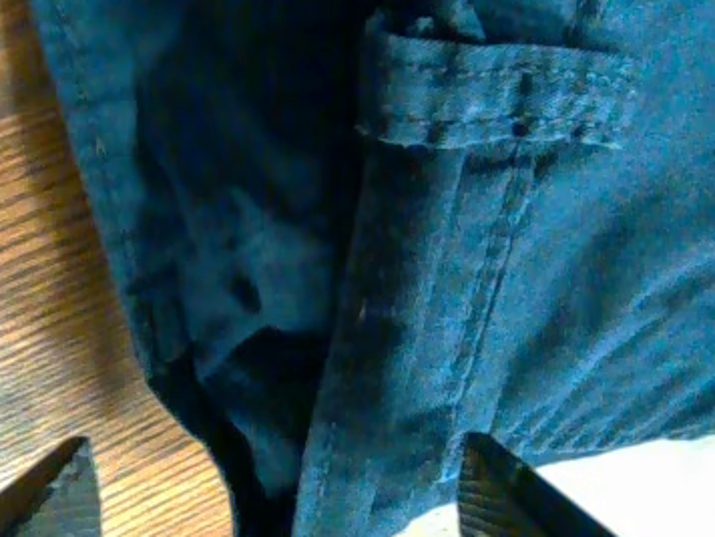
Distance between end-effector fingertips and the navy garment at pixel (310, 55) (centimeters)?
=> 6.1 cm
